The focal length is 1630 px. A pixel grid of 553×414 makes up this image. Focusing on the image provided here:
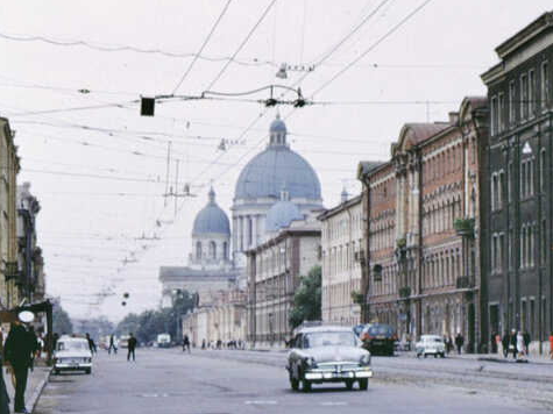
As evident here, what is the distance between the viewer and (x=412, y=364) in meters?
69.5

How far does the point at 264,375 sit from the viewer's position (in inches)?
2274

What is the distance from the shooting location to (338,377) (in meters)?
41.1

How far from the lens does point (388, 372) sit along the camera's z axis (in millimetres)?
55787

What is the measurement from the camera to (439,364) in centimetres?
6903

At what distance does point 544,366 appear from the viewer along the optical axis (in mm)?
66139

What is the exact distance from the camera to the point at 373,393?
39272 millimetres

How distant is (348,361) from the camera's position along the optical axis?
1635 inches
